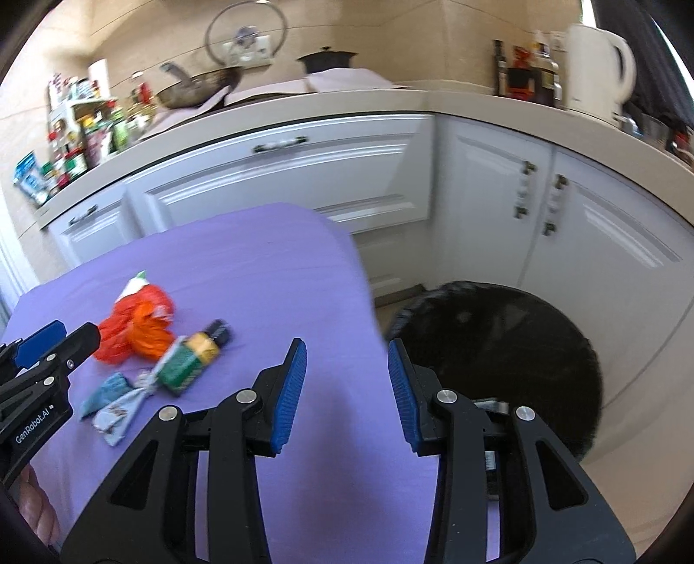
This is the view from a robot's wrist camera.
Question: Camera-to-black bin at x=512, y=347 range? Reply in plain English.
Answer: Its depth is about 31.5 centimetres.

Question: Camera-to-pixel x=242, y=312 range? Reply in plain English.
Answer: Its depth is about 21.7 centimetres.

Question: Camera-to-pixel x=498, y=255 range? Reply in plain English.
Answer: Its depth is about 55.0 centimetres.

